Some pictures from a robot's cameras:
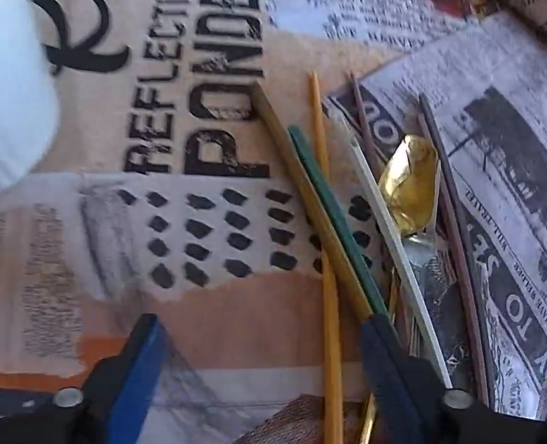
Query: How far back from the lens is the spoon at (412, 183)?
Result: about 18.0 cm
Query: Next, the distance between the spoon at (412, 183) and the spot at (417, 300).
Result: about 5.7 cm
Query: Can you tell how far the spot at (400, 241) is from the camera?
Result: about 16.5 cm
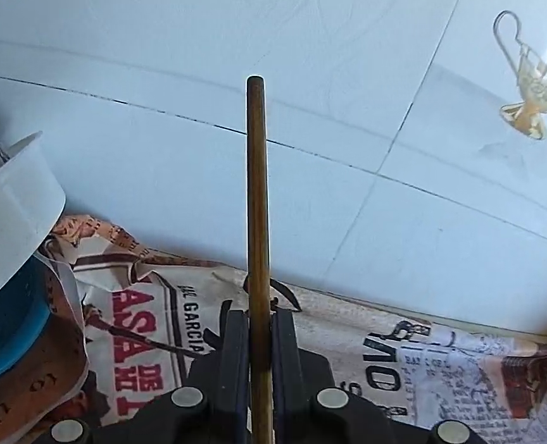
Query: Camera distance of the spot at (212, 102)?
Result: about 25.4 cm
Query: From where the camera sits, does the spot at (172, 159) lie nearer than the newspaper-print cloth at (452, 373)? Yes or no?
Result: yes
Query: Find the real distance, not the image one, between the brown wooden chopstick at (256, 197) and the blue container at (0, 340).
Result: about 19.8 cm
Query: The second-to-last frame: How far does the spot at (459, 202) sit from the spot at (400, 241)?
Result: about 5.7 cm
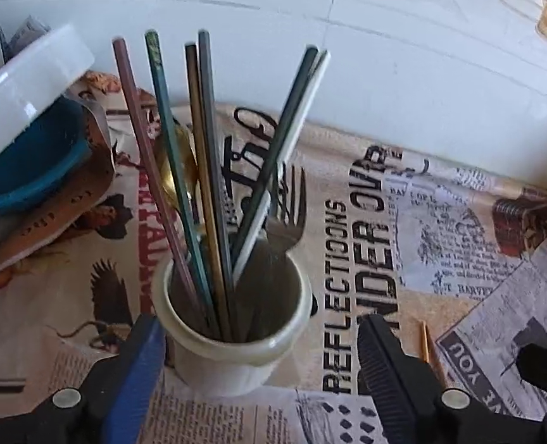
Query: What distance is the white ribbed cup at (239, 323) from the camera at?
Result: about 25.0 cm
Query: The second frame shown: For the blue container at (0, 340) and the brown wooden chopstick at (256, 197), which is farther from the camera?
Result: the blue container
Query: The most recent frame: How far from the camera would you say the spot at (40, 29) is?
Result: about 25.4 cm
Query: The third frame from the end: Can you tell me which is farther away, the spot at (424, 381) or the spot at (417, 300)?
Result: the spot at (417, 300)
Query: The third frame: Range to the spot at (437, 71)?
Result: about 36.0 cm
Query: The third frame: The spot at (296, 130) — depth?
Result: about 22.9 cm
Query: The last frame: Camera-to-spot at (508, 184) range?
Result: about 41.9 cm
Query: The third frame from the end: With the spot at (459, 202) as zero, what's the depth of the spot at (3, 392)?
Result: about -7.4 cm
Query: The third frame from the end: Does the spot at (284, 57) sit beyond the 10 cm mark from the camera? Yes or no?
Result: yes
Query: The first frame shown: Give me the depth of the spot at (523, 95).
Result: about 25.8 cm
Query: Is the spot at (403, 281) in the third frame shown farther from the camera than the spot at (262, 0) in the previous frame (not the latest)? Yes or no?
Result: yes
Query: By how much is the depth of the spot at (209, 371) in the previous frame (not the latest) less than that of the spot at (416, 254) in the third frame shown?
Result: 29.3 cm
